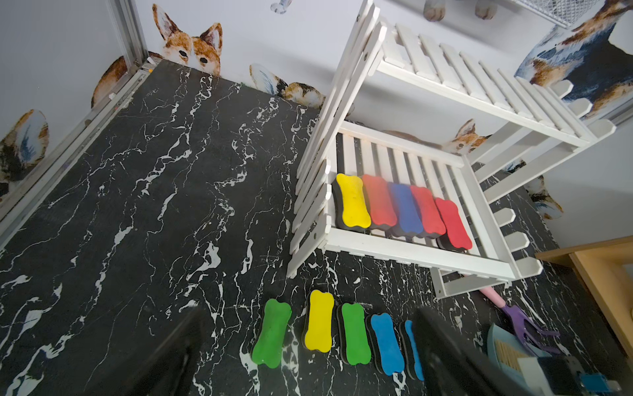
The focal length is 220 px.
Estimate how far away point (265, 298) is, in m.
0.328
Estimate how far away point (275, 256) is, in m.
0.364
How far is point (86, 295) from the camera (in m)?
0.269
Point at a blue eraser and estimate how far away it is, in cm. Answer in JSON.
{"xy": [409, 227], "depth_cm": 27.4}
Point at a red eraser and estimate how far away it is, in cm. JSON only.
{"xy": [456, 231], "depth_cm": 29.4}
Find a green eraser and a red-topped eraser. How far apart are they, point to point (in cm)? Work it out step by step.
Green eraser: at (267, 351), depth ≈ 27.9 cm
Red-topped eraser: at (434, 226), depth ≈ 28.8 cm
Gap across the image ≈ 26.0 cm
Depth gap = 28.8 − 27.9 = 0.9 cm
Total distance = √(gap across the image² + depth gap²) = √(26.0² + 0.9²) = 26.0 cm
